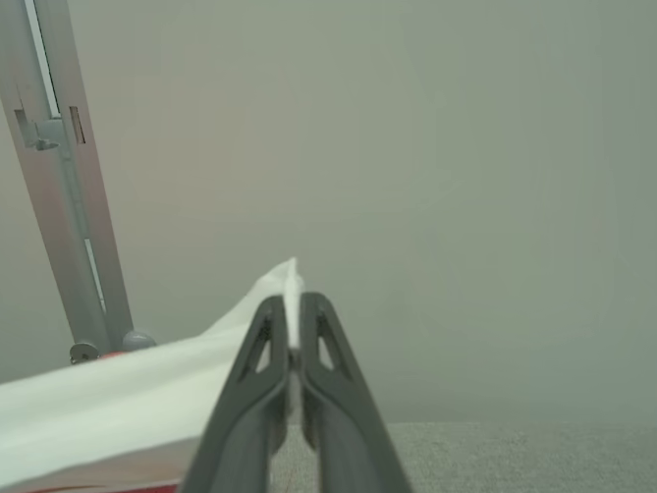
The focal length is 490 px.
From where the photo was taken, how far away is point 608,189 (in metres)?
0.546

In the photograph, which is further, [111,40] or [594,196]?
[594,196]

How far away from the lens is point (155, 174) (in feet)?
1.630

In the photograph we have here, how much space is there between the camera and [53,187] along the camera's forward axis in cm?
48.8

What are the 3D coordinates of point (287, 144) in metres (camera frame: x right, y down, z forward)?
(-0.042, -0.103, 0.494)

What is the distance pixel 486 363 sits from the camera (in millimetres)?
626

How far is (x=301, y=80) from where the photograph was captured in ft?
1.531

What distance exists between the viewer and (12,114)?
1.464ft

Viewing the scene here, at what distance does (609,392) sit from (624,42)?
400 mm

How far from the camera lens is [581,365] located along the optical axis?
623mm

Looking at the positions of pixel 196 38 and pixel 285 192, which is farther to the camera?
pixel 285 192

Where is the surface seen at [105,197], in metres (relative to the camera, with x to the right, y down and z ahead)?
(-0.240, -0.053, 0.503)

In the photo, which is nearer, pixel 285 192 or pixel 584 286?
pixel 285 192

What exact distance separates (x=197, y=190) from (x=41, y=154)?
0.162 metres

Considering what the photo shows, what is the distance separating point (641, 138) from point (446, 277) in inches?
9.36

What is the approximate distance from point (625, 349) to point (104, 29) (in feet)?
2.228

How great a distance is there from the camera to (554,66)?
0.482 meters

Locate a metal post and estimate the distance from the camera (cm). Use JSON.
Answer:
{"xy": [53, 144], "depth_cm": 46.8}
